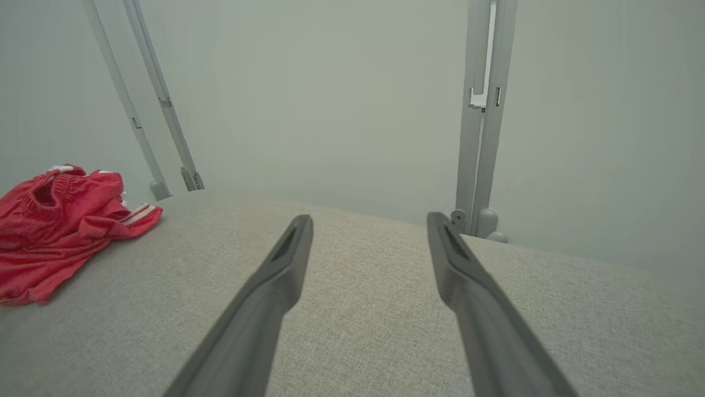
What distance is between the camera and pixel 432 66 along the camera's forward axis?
55.7 centimetres

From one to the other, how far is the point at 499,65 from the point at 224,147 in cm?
83.0

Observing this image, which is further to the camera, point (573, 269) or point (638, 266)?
point (638, 266)

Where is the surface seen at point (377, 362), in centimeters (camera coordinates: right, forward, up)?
(1.9, 21.5, -12.3)

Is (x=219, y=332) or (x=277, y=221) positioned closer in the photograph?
(x=219, y=332)

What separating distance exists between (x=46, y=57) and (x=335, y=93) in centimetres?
73.8

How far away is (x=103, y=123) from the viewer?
84.2 centimetres

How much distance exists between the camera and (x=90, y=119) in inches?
31.82

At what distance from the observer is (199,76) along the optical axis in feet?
2.863

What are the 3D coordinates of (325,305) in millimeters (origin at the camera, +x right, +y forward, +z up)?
(-25, 270, -100)

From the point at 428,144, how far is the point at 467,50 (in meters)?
0.192

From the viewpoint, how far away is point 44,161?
0.735m

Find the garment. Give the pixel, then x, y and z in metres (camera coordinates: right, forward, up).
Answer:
(53, 224), at (-0.363, 0.343, -0.032)

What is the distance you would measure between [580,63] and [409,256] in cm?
43.9

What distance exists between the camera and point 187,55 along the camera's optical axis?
0.856 meters

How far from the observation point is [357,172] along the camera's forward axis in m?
0.751

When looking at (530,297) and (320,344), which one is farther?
(530,297)

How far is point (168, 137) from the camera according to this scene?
3.375 ft
